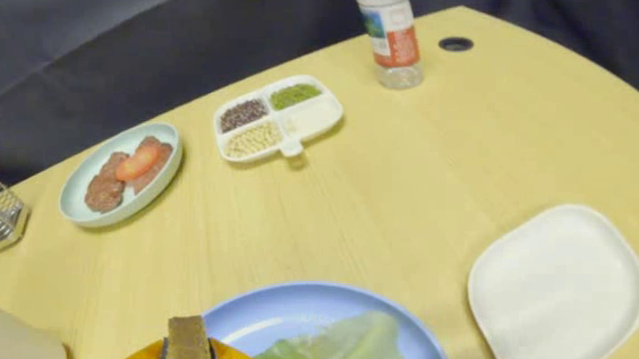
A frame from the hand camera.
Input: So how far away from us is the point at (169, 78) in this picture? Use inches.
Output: Depth: 26.1 in.
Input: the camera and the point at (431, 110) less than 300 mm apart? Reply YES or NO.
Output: NO.
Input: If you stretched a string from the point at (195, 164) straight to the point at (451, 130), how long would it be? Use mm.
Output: About 312 mm.
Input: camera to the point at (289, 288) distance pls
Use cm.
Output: Depth: 24.6 cm.
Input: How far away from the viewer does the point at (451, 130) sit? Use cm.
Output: It's about 37.4 cm away.
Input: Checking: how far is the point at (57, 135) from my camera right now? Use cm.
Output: Maybe 63.4 cm.
